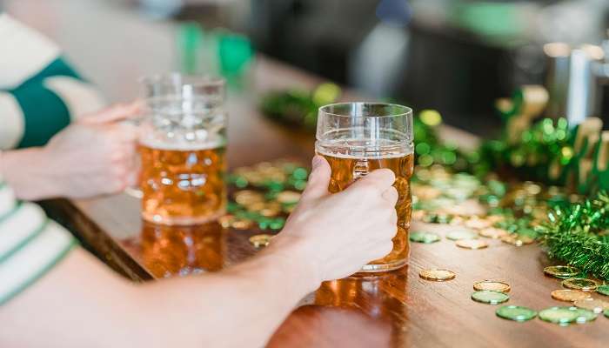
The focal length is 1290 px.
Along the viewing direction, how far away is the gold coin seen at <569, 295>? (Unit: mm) 1216 mm.
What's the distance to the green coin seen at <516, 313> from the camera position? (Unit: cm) 117.6 cm.
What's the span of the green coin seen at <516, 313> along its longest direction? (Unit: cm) 3.8 cm.
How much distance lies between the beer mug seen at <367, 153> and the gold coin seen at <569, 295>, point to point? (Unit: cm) 24.3 cm.
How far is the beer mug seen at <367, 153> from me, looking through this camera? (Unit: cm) 129.1 cm.
